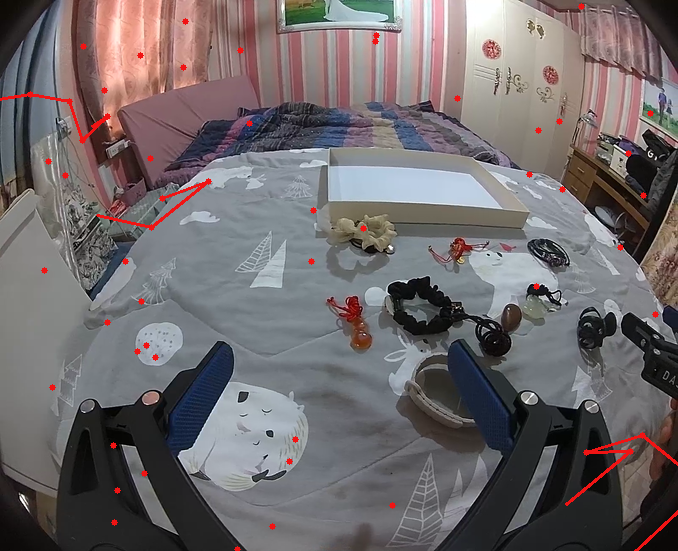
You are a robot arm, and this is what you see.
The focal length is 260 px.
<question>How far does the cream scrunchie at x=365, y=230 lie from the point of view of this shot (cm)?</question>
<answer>28.1 centimetres</answer>
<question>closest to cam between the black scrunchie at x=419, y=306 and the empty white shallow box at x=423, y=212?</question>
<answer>The black scrunchie</answer>
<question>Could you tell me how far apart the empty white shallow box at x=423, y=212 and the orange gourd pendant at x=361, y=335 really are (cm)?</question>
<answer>20.3 centimetres</answer>
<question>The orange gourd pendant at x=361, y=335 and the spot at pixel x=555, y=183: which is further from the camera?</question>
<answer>The spot at pixel x=555, y=183</answer>
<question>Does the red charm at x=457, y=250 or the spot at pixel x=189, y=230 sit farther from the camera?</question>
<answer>The spot at pixel x=189, y=230</answer>
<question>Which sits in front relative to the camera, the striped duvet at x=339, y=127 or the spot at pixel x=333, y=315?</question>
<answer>The spot at pixel x=333, y=315</answer>
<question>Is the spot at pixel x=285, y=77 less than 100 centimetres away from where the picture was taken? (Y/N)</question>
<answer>N</answer>
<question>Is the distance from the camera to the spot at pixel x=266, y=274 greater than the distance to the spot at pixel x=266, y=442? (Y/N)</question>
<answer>Y</answer>
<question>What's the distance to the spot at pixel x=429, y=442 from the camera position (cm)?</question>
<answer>15.4 centimetres</answer>
